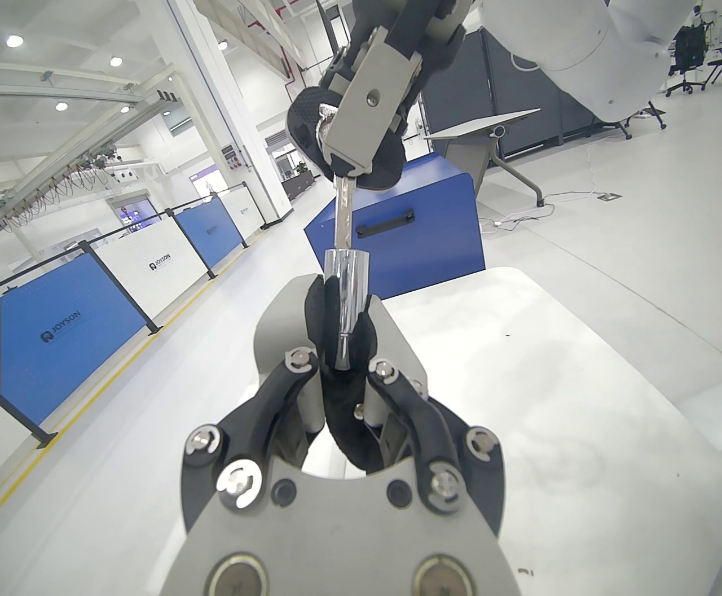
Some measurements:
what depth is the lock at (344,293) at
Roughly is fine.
roughly 12 cm
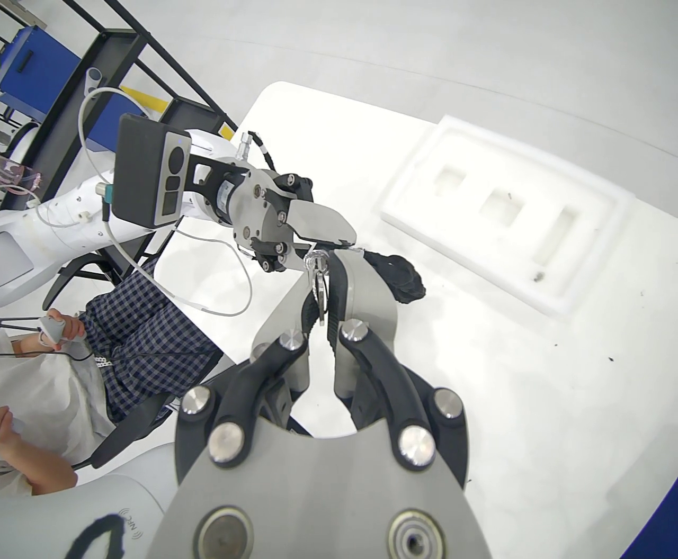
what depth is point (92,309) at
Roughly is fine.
roughly 67 cm
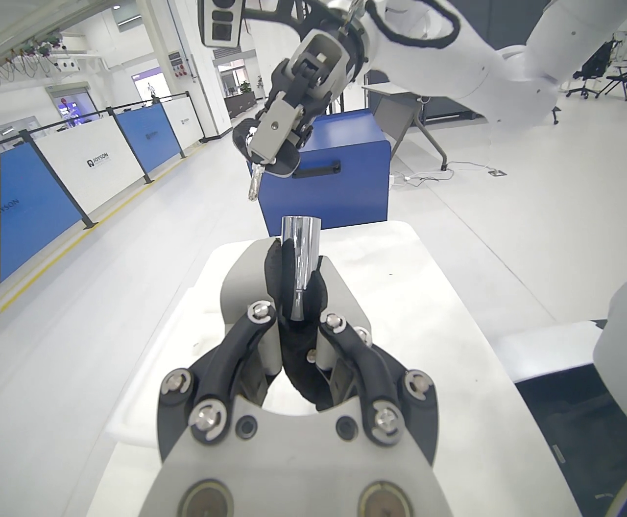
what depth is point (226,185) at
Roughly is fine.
roughly 302 cm
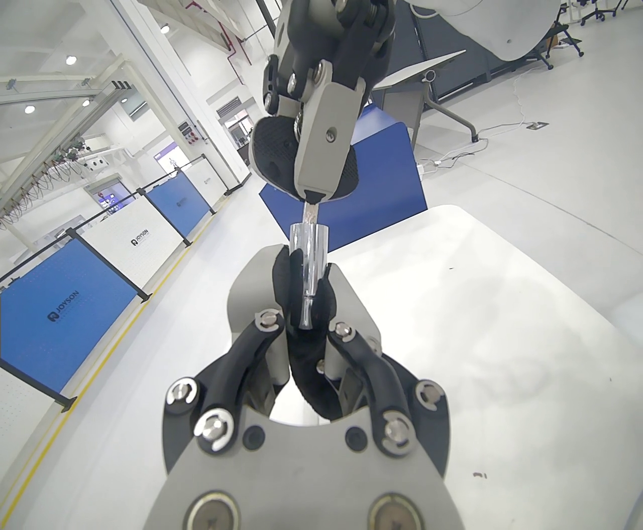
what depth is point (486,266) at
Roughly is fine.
roughly 39 cm
